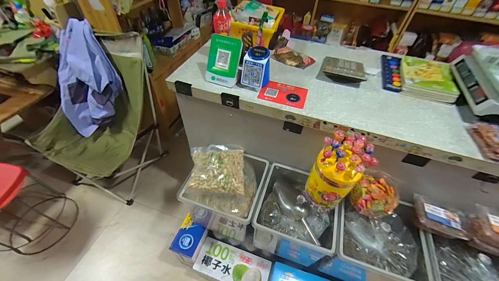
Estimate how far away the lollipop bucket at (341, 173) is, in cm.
69.2
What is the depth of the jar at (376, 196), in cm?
75.5
